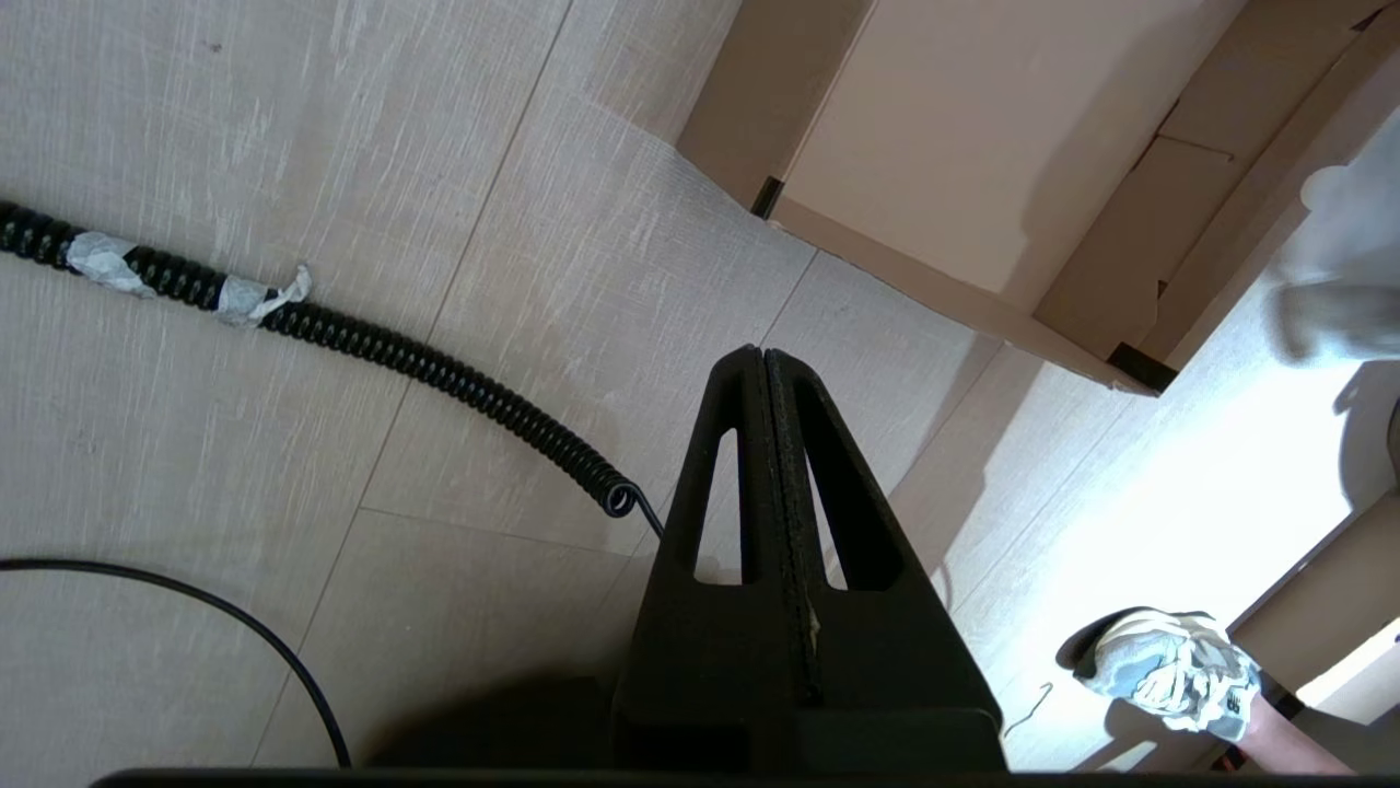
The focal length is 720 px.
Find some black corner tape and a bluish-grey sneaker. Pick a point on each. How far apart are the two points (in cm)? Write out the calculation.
Black corner tape: at (1130, 359), depth ≈ 46.4 cm
Bluish-grey sneaker: at (1164, 660), depth ≈ 83.7 cm
Gap across the image ≈ 42.8 cm
Depth gap = 83.7 − 46.4 = 37.3 cm
Straight-line distance = √(gap across the image² + depth gap²) = √(42.8² + 37.3²) = 56.8 cm
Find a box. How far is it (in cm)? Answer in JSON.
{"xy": [1047, 157], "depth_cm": 46.4}
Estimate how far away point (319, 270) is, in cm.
37.0
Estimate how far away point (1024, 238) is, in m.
0.494
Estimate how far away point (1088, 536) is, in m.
0.753
